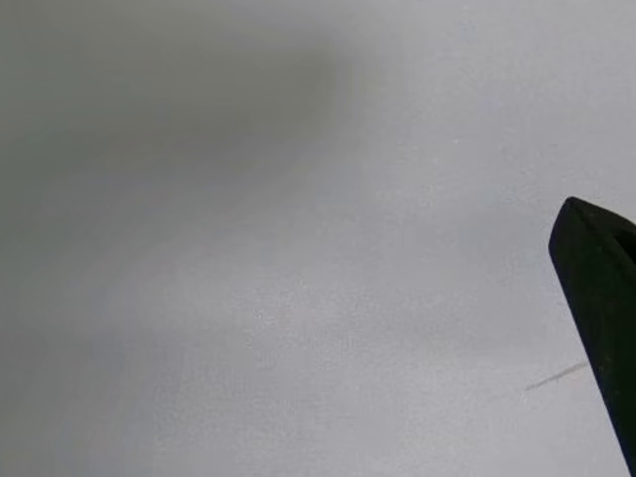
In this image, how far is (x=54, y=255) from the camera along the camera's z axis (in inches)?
8.29

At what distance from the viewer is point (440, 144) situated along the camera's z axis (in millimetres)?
218

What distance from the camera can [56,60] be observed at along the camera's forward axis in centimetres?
20.2

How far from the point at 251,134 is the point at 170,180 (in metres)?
0.02

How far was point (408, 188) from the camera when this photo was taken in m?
0.22

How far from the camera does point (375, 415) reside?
9.01 inches

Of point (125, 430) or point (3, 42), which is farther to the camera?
point (125, 430)

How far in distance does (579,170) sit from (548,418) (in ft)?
0.22

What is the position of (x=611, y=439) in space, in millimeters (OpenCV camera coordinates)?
(77, 54, 238)

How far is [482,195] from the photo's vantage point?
0.727ft

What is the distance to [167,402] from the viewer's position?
0.22 meters

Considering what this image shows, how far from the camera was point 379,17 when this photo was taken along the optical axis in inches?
8.29

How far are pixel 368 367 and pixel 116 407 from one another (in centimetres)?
6.9

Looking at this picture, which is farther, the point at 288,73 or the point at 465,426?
the point at 465,426

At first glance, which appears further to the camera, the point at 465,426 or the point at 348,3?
the point at 465,426

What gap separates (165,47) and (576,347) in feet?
0.43

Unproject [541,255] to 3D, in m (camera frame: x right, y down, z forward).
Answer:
(0.056, 0.005, 0.226)

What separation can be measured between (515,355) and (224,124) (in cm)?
9.8

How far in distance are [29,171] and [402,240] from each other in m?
0.10

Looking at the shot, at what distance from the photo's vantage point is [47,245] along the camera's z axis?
8.25 inches

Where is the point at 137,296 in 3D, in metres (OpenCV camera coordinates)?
(-0.048, 0.015, 0.215)
